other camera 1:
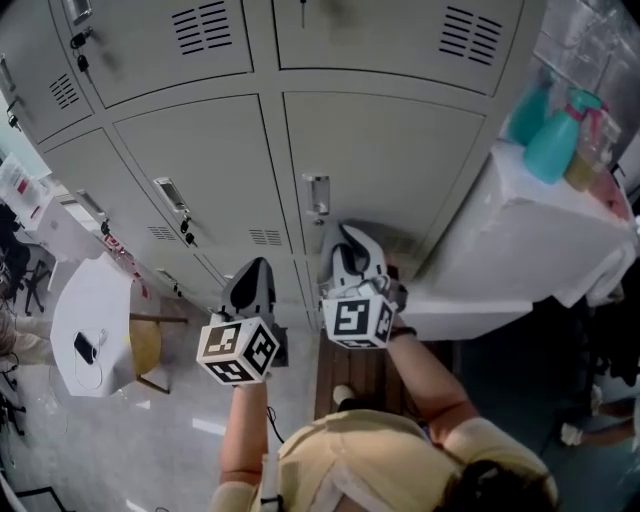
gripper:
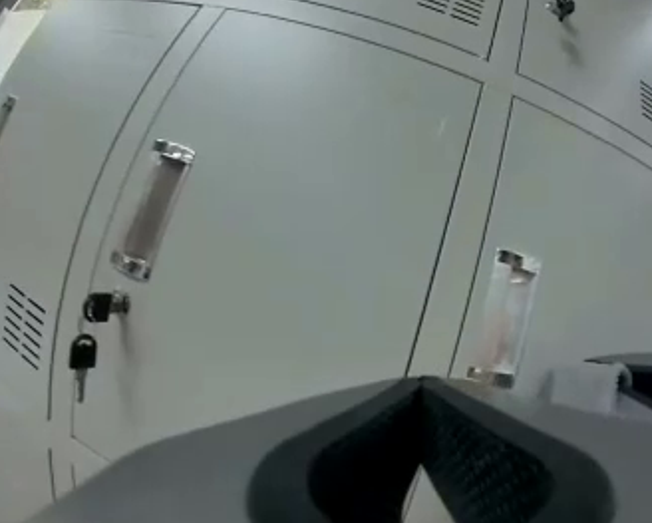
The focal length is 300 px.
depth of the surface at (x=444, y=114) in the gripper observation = 0.22m
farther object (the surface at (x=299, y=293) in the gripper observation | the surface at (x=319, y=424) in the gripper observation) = the surface at (x=299, y=293) in the gripper observation
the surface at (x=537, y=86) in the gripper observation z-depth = 0.21m
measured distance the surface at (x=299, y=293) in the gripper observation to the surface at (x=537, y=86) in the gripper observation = 0.29m
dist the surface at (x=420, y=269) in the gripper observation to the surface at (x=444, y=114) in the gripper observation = 0.13m
